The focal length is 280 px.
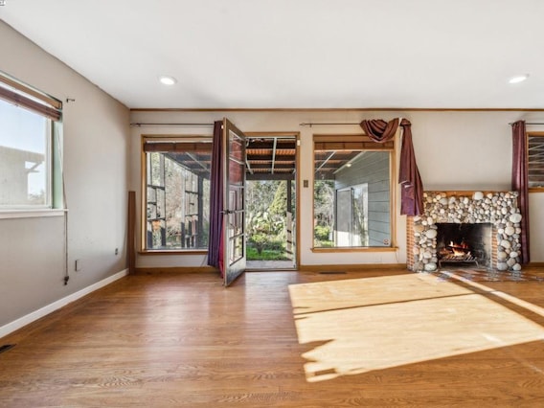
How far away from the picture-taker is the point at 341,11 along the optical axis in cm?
212

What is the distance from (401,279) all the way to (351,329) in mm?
1831

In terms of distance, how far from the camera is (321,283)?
363 cm

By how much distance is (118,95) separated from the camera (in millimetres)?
3725

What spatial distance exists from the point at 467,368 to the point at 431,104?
3566 millimetres

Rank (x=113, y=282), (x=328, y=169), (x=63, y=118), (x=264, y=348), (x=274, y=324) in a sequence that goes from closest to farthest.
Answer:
(x=264, y=348) → (x=274, y=324) → (x=63, y=118) → (x=113, y=282) → (x=328, y=169)

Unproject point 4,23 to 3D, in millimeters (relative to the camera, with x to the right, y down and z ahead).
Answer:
(-2131, -1437, 2263)

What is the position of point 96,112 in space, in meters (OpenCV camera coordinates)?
(-2.14, -1.11, 3.44)

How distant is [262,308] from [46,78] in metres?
3.04

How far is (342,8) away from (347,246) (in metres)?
3.19

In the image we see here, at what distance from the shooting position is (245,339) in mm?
2143

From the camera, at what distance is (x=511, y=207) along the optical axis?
4068mm

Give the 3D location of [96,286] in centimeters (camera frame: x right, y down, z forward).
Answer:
(-212, 100, 341)

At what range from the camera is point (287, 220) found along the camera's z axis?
646 centimetres

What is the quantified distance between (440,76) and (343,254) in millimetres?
2622

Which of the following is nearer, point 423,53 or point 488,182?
point 423,53

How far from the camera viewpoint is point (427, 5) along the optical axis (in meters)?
2.04

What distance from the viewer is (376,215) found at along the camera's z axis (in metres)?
4.61

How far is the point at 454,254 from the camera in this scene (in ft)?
14.4

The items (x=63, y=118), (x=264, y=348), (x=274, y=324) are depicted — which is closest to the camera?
(x=264, y=348)

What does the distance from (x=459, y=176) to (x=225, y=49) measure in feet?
12.6

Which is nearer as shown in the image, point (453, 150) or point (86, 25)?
point (86, 25)

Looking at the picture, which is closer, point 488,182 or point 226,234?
point 226,234
